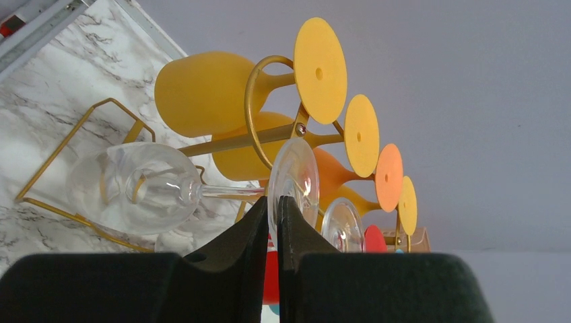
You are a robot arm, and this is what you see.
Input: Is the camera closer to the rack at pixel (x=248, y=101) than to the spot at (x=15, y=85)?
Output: yep
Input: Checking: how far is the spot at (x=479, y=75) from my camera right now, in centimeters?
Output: 45.0 cm
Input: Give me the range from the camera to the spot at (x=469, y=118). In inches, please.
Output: 20.6 in
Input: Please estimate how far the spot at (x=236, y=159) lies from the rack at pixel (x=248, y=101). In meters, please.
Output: 0.163 m
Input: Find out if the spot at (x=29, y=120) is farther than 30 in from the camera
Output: nope
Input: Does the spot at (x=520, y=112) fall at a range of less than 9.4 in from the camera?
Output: nope
